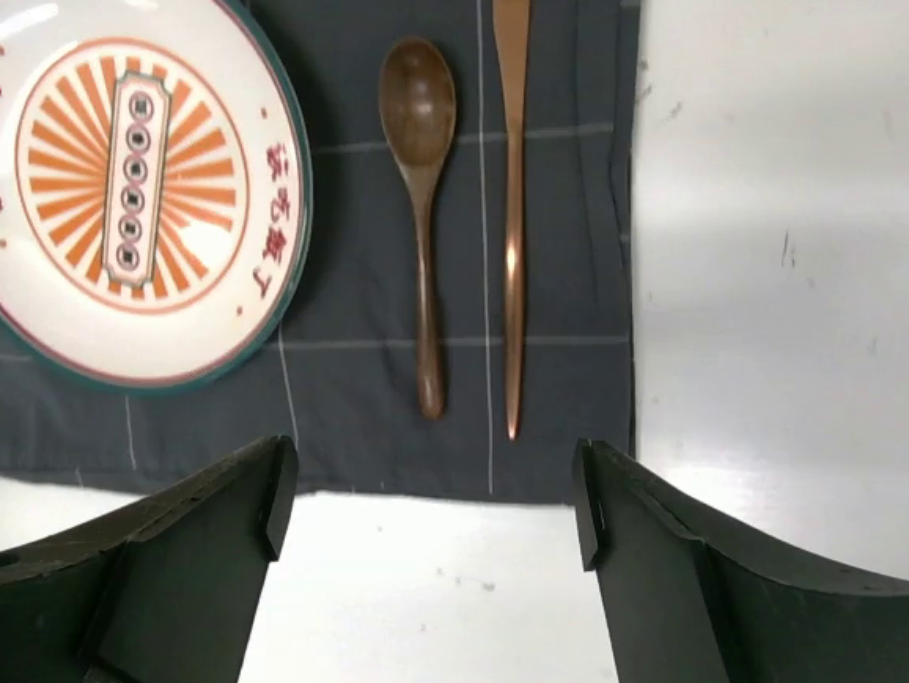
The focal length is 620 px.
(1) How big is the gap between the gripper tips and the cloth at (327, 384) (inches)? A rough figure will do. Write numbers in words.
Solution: six inches
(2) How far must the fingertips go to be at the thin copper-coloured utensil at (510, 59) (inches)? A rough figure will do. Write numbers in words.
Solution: seven inches
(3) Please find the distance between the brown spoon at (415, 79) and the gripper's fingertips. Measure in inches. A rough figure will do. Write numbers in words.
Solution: seven inches
